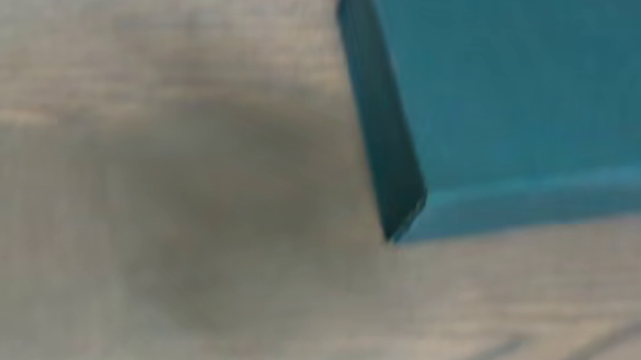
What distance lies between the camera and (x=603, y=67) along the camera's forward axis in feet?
1.150

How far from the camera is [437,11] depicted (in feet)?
1.156

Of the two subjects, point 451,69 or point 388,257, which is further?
point 388,257

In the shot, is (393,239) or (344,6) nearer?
(393,239)

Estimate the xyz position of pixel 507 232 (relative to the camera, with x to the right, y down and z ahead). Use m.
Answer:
(0.119, 0.035, 0.401)

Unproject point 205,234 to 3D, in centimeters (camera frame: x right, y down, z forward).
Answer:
(-7.4, 3.5, 37.1)

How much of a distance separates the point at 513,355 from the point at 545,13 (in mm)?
202

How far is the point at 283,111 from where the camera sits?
1.352ft

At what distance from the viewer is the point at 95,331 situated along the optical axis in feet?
1.106

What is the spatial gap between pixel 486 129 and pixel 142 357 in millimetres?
233

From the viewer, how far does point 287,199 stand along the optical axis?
1.271 feet

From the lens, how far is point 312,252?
0.376m

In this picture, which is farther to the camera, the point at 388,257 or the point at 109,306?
the point at 388,257

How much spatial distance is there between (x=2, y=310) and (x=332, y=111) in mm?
252

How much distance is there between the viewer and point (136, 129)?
0.392m

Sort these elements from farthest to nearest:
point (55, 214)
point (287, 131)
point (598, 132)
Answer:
point (287, 131)
point (55, 214)
point (598, 132)

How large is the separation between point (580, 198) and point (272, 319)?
190 millimetres

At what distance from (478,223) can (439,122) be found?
80 millimetres

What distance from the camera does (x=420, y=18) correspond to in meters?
0.350

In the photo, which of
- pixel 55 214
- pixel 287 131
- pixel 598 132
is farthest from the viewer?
pixel 287 131

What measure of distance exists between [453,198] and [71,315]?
232 mm

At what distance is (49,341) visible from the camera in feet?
1.086

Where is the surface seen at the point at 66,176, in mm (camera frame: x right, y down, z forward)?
(-169, -3, 372)
